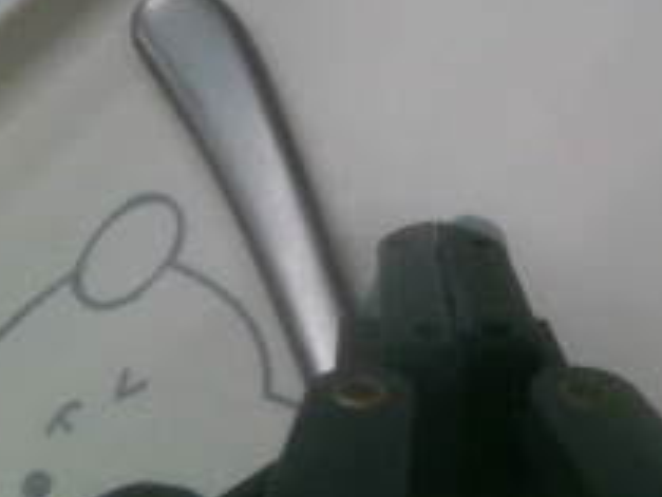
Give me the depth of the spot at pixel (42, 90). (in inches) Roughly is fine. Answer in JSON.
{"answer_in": 5}
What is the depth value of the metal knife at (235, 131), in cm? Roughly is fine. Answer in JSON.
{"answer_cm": 12}
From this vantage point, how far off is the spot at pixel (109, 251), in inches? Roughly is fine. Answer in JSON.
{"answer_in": 5}
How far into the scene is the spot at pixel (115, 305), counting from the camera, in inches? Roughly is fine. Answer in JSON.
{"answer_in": 5}
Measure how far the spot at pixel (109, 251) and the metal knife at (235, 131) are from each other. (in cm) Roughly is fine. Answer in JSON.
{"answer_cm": 3}
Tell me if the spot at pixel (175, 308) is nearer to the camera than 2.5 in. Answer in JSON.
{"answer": false}
